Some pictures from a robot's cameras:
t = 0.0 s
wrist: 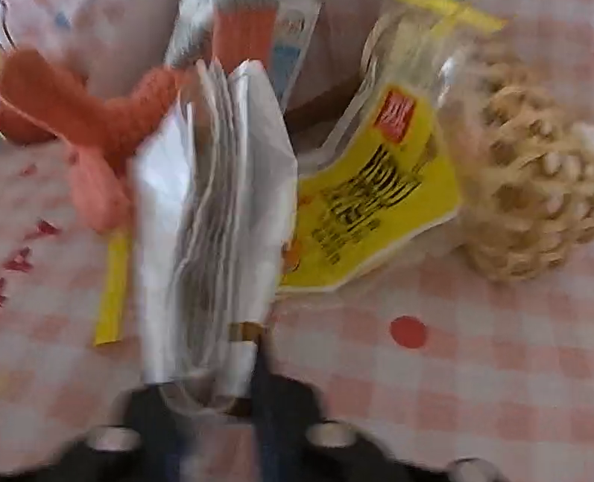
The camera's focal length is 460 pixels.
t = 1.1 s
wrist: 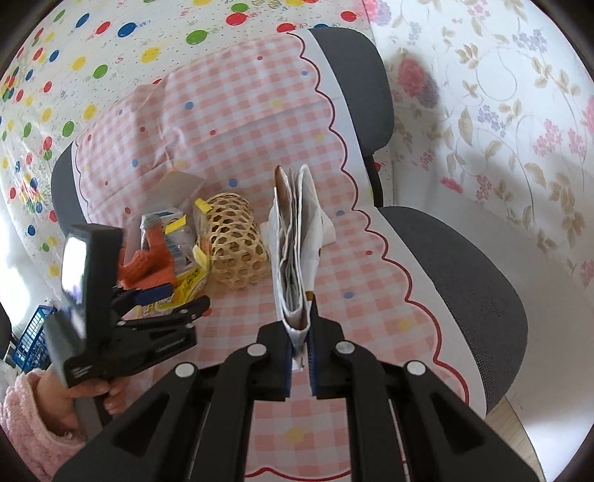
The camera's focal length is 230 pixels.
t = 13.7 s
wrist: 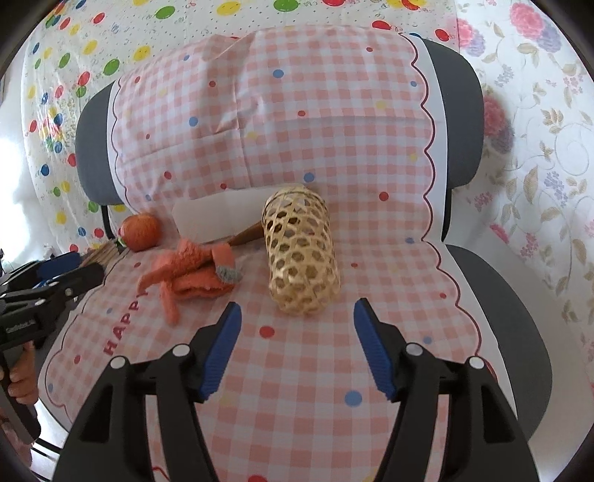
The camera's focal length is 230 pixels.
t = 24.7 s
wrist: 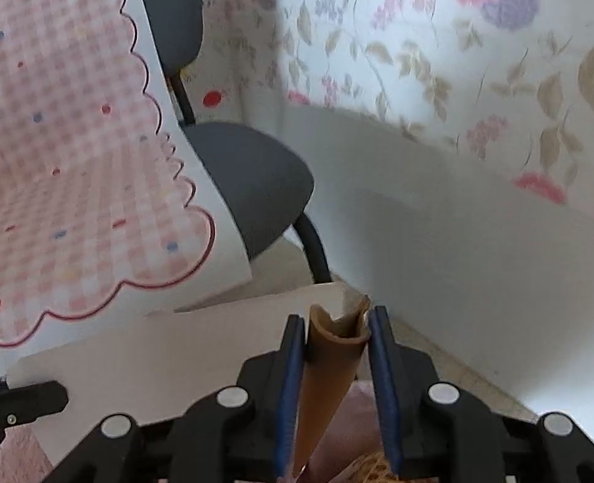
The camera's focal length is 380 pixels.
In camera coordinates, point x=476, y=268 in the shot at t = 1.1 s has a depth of 198 mm.
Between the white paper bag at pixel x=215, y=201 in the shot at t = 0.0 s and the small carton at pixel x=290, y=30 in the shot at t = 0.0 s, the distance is 162 mm.
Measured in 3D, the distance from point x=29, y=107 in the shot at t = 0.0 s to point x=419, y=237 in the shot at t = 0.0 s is 154 mm.
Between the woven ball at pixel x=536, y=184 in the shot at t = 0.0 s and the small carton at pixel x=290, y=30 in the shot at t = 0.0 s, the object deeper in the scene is the small carton.
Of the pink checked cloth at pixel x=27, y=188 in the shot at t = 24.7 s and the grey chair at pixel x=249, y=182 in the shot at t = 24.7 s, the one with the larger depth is the pink checked cloth.
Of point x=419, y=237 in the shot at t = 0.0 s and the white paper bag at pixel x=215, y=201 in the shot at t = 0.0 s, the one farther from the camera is point x=419, y=237 in the shot at t = 0.0 s.
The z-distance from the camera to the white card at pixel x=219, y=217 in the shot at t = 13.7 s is 343 mm.
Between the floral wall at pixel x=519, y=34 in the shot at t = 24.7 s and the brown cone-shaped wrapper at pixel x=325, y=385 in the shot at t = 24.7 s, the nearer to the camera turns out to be the brown cone-shaped wrapper.
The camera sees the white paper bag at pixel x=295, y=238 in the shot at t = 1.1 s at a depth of 106 mm.
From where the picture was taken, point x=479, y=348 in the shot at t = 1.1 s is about 135 mm away.
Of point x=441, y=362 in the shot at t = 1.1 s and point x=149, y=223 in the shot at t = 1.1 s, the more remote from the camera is point x=149, y=223 in the shot at t = 1.1 s.
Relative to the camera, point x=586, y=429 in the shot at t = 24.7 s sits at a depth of 459 mm.
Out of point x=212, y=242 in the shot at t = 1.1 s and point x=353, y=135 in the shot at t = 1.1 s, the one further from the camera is point x=353, y=135 in the shot at t = 1.1 s.
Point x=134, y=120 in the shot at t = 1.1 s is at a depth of 273 mm.
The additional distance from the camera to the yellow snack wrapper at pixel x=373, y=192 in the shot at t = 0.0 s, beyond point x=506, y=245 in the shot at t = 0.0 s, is 34 mm.
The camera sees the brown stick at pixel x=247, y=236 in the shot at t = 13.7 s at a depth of 338 mm.
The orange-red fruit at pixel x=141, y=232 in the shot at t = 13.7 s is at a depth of 341 mm.
